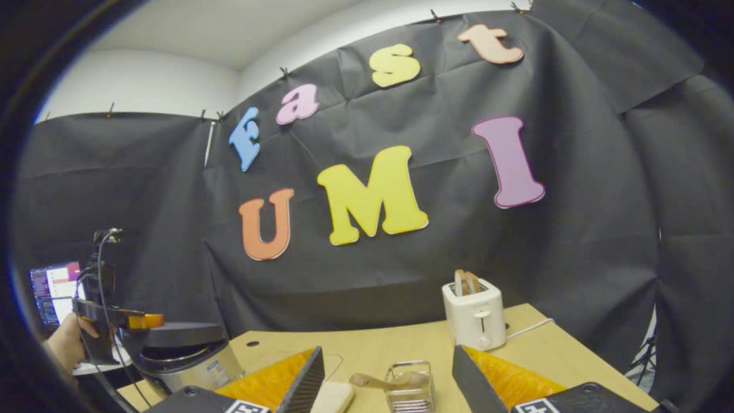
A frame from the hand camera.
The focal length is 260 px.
[INFO] distance camera to the white toaster near 474,313: 485mm
[INFO] sensor-to-spot at pixel 507,135 distance: 705mm
[INFO] extra camera distance the spot at pixel 599,277 compared to the spot at pixel 202,348: 136mm
[INFO] the spot at pixel 346,208 camera range: 907mm
[INFO] depth difference (the spot at pixel 164,220 farther than the spot at pixel 520,236): 366mm
[INFO] sensor-to-spot at pixel 290,197 distance: 1041mm
[INFO] range the white toaster near 474,313 to the spot at pixel 202,348: 608mm
